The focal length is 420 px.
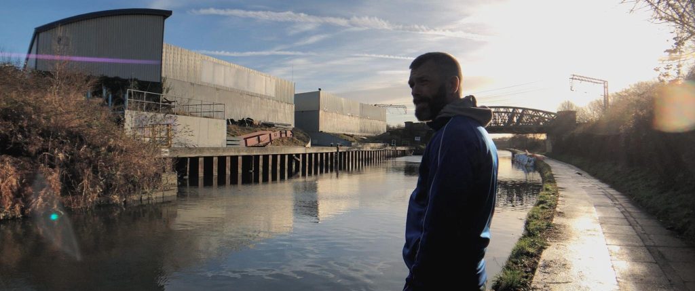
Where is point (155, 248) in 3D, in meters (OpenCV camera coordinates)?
(-3.82, 2.05, 8.39)

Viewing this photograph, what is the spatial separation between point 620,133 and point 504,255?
15974mm

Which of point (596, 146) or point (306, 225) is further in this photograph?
point (596, 146)

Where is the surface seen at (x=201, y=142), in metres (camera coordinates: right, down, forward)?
(-8.60, -0.20, 24.89)

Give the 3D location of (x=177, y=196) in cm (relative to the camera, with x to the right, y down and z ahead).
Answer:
(-625, 187, 1551)

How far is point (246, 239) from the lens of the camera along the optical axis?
9.29 m

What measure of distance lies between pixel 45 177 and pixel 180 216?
335 cm

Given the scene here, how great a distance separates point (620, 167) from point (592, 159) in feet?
36.0

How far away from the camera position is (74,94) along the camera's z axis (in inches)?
508

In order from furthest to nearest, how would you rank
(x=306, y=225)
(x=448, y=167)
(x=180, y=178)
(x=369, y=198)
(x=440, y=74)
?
(x=180, y=178) → (x=369, y=198) → (x=306, y=225) → (x=440, y=74) → (x=448, y=167)

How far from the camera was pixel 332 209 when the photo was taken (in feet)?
45.4

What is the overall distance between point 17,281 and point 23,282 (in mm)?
101

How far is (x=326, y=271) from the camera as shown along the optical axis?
7.07 m

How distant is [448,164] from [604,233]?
7446 mm

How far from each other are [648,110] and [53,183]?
1694cm

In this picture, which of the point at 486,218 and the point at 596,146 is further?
the point at 596,146

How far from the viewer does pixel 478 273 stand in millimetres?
1923

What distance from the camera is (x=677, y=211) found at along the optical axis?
28.3 ft

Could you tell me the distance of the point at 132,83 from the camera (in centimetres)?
2656

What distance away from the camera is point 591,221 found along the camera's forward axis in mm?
8906

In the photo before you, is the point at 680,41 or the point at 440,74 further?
the point at 680,41

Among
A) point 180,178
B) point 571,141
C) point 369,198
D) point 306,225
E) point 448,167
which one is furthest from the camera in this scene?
point 571,141

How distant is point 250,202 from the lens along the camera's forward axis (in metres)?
14.8
